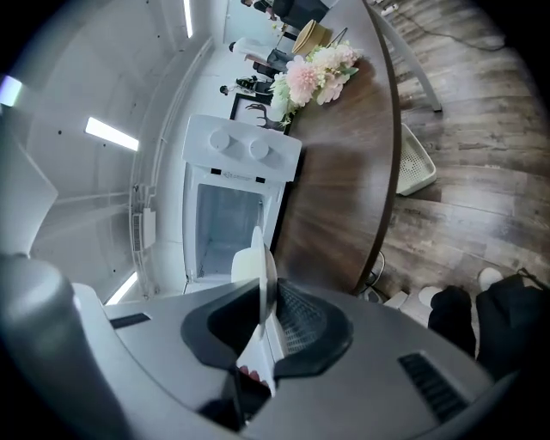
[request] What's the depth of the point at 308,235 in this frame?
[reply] Approximately 24.4 cm.
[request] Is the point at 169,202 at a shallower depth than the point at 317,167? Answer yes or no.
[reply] no
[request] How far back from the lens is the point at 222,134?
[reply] Roughly 20.7 cm from the viewpoint.
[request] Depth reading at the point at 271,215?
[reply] The depth is 34.2 cm.
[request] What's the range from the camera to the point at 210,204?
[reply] Close to 51.8 cm.
